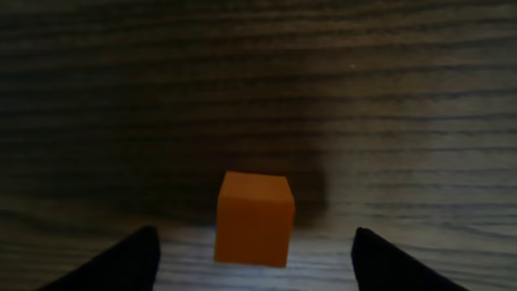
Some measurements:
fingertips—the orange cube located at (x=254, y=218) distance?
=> about 0.016 meters
